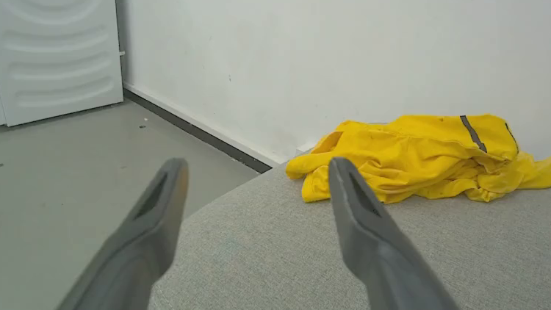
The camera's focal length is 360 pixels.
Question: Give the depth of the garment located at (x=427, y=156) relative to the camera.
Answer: I'd estimate 39.3 cm.

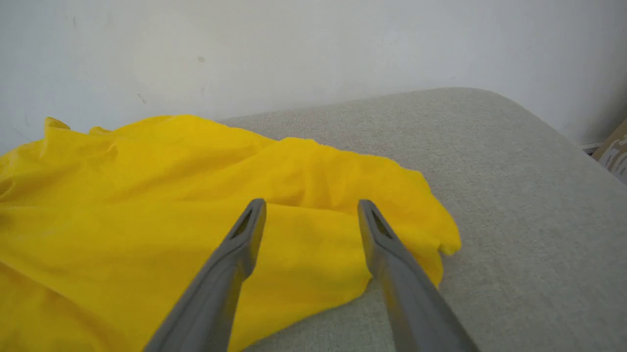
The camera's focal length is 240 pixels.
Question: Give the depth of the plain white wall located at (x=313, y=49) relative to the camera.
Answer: I'd estimate 37.4 cm.

